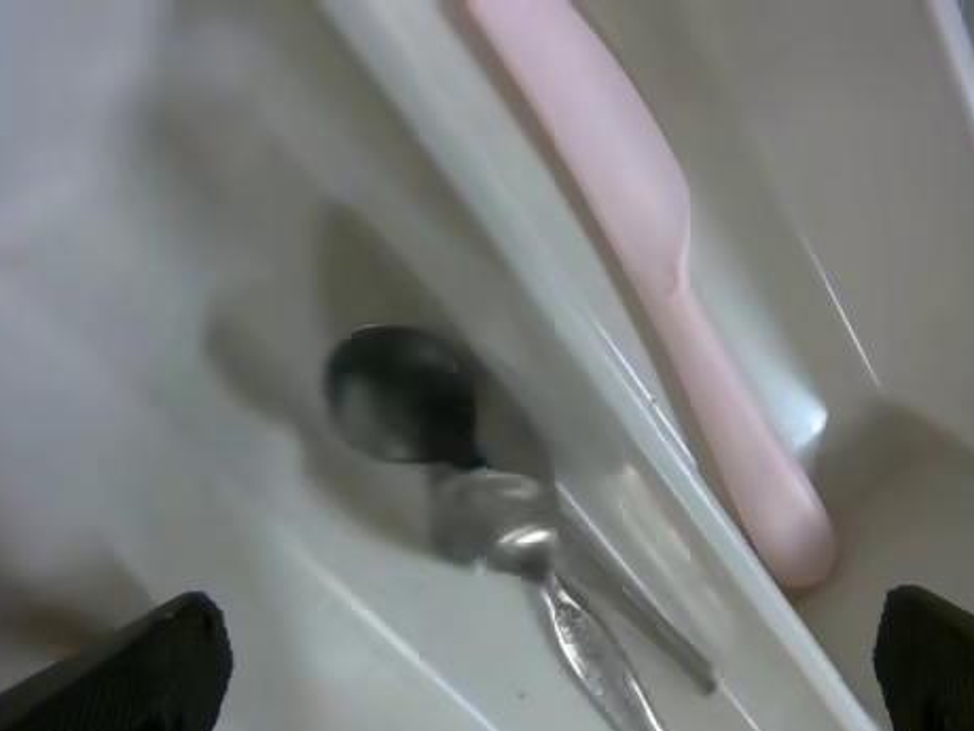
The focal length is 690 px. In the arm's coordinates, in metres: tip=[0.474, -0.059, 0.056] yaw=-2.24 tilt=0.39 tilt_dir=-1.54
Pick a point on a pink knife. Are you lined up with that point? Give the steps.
Pink knife: at (672, 278)
Where the gripper would land: (469, 480)
Error right in the image ≈ 0.048 m
Error up in the image ≈ 0.044 m
Image right, in the arm's axes = (cos(yaw), sin(yaw)) = (cos(-2.24), sin(-2.24)) = (-0.620, -0.784)
Image up, in the arm's axes = (-sin(yaw), cos(yaw)) = (0.784, -0.620)
Move = error right × image right + error up × image up = 0.048 × (-0.620, -0.784) + 0.044 × (0.784, -0.620) = (0.005, -0.065) m
Target = tip + move = (0.474, -0.059) + (0.005, -0.065) = (0.479, -0.124) m
Length of the move = √(0.005² + (-0.065)²) = 0.065 m
Lined up (within 0.02 m)? 0.065 ≥ 0.02, so no
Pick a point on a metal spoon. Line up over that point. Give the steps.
Metal spoon: at (397, 397)
Where the gripper would land: (469, 480)
Error right in the image ≈ -0.015 m
Error up in the image ≈ 0.020 m
Image right, in the arm's axes = (cos(yaw), sin(yaw)) = (cos(-2.24), sin(-2.24)) = (-0.620, -0.784)
Image up, in the arm's axes = (-sin(yaw), cos(yaw)) = (0.784, -0.620)
Move = error right × image right + error up × image up = -0.015 × (-0.620, -0.784) + 0.020 × (0.784, -0.620) = (0.025, -0.001) m
Target = tip + move = (0.474, -0.059) + (0.025, -0.001) = (0.499, -0.060) m
Length of the move = √(0.025² + (-0.001)²) = 0.025 m
Lined up before moving (within 0.02 m)? 0.025 ≥ 0.02, so no
